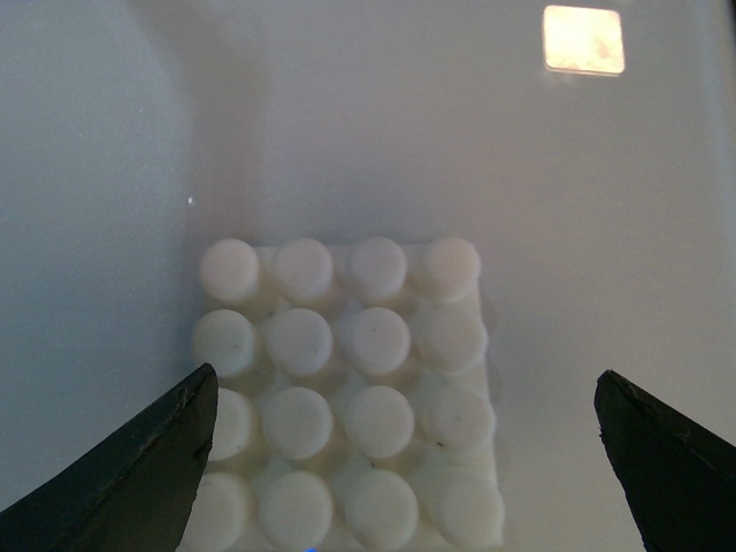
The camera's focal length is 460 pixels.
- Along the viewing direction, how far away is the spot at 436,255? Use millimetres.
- about 180 millimetres
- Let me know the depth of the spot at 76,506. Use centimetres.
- about 6 centimetres
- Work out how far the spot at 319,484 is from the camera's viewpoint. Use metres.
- about 0.15 metres
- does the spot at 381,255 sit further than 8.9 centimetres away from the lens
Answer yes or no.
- yes
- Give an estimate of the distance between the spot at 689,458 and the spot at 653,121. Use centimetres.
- about 24 centimetres
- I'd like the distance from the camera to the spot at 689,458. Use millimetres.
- about 73 millimetres
